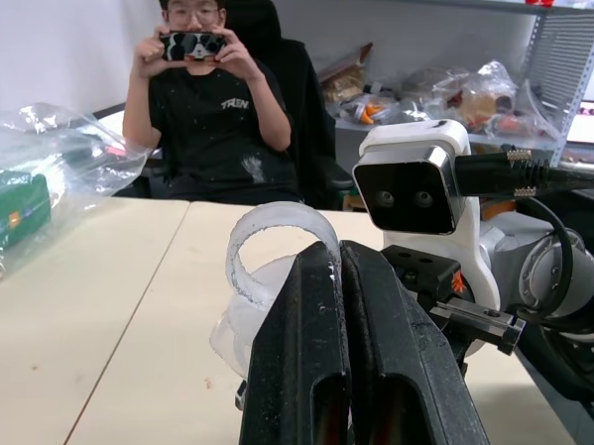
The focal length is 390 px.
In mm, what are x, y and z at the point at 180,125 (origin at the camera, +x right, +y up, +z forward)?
(-300, 251, 1009)

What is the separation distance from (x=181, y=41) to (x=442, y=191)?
2.685 feet

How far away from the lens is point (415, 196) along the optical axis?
0.536 ft

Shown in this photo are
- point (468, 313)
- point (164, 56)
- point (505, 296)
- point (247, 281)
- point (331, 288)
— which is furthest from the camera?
point (164, 56)

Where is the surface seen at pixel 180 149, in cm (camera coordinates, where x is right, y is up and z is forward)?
(-30.5, 19.2, 102.4)

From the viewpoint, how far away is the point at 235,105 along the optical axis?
40.35 inches

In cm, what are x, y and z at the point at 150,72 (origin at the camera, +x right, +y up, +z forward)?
(-32.4, 33.1, 85.8)

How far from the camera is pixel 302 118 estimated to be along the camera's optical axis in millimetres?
1075

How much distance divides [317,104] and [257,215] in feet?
3.348

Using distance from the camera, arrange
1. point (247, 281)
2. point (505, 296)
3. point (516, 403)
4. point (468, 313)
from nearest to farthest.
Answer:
point (247, 281) → point (468, 313) → point (505, 296) → point (516, 403)

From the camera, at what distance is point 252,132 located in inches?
42.02

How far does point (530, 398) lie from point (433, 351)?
346 millimetres

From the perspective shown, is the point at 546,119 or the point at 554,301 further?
the point at 546,119

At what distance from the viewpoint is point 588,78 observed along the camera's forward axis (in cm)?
123.8

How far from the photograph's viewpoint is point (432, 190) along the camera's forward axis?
6.18 inches

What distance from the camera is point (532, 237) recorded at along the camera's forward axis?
0.234 metres

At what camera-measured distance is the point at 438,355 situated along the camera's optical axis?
62 millimetres

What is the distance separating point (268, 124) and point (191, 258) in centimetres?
61.5

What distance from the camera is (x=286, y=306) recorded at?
72 mm

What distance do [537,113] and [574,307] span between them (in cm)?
130.2

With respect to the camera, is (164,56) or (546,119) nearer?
(164,56)

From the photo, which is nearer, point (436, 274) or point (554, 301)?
point (436, 274)

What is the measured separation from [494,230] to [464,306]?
11.2 centimetres
